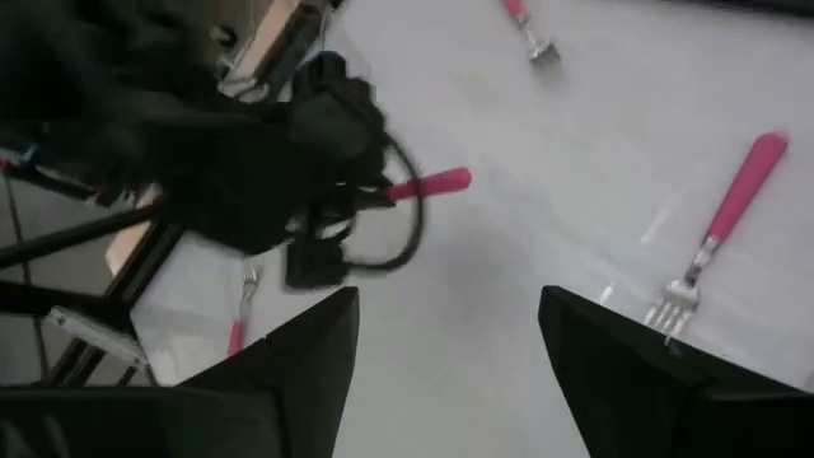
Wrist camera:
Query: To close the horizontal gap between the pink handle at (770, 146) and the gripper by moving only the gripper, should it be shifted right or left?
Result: right
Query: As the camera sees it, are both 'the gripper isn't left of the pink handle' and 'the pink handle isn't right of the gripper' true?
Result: no
